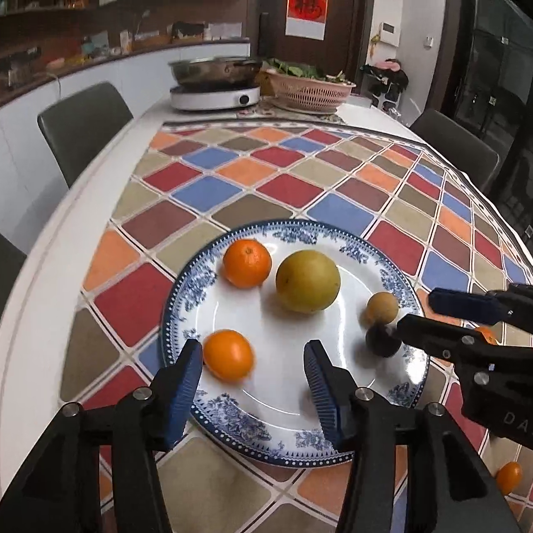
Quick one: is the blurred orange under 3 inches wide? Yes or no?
Yes

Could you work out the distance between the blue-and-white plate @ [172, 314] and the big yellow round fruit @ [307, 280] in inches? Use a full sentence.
In the real scene, the blue-and-white plate and the big yellow round fruit are separated by 4.0 inches, point to point.

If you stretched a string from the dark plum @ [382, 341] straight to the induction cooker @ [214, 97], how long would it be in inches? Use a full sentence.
The actual distance between the dark plum and the induction cooker is close to 24.0 inches.

